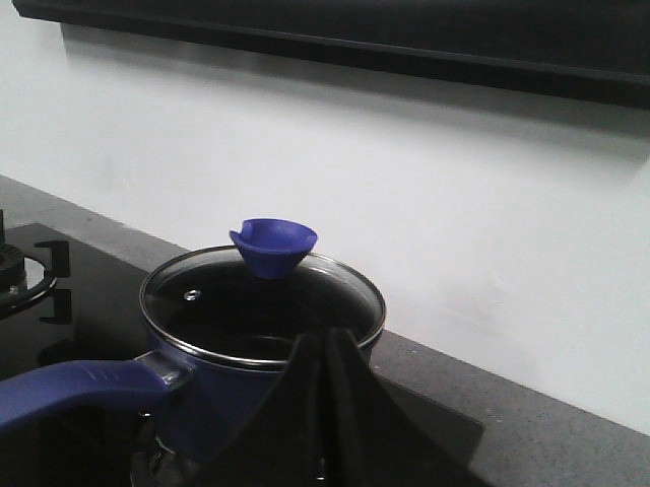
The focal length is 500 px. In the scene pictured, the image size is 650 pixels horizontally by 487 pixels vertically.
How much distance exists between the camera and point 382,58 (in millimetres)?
460

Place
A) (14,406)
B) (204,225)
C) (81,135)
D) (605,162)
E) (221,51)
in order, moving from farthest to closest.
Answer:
1. (81,135)
2. (204,225)
3. (221,51)
4. (605,162)
5. (14,406)

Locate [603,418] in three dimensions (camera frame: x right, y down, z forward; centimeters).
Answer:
(28.9, 19.2, 51.8)

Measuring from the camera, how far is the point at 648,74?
37.8 centimetres

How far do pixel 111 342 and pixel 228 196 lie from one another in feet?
0.82

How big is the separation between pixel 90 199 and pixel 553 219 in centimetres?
71.3

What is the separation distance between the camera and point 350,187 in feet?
1.94

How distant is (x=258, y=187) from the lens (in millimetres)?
663

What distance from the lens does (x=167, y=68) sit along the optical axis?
692mm

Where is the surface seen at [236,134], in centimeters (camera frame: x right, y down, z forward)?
(-11.3, -12.8, 65.8)

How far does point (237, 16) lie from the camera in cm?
54.5

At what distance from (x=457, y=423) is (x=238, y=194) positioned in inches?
15.56

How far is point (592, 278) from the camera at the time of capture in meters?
0.49

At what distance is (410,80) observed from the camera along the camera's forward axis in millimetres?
525

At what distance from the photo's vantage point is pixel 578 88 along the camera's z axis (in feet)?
1.32

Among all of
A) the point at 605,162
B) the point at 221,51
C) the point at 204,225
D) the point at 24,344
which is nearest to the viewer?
the point at 605,162

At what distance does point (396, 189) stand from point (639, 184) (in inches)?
9.02

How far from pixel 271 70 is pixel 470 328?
38.2 cm

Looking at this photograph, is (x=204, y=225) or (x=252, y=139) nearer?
(x=252, y=139)

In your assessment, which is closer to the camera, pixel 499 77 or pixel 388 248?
pixel 499 77

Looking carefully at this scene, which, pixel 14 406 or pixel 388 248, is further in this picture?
pixel 388 248

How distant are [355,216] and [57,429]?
365 mm

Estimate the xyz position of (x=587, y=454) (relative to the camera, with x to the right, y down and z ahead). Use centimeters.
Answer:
(24.6, 20.6, 46.7)
